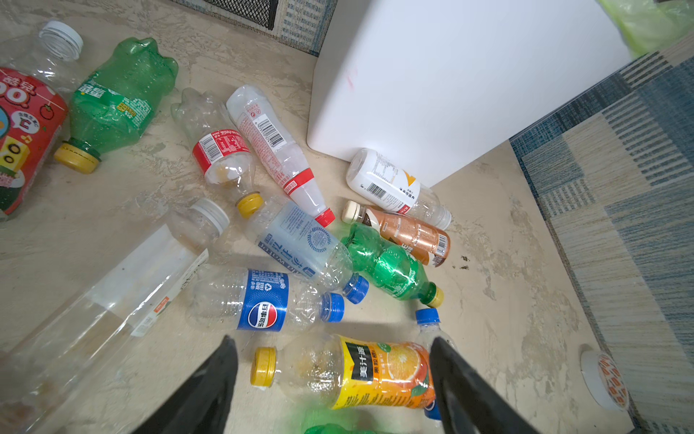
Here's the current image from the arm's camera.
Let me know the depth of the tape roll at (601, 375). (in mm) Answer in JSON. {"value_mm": 471}
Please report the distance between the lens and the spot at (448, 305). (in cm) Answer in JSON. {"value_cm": 39.0}
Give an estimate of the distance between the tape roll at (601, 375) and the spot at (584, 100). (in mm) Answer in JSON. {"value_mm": 613}
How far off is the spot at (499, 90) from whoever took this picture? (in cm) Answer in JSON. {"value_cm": 28.3}
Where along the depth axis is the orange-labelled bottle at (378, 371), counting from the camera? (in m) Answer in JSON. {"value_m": 0.246}
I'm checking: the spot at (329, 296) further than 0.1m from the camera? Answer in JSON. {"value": true}
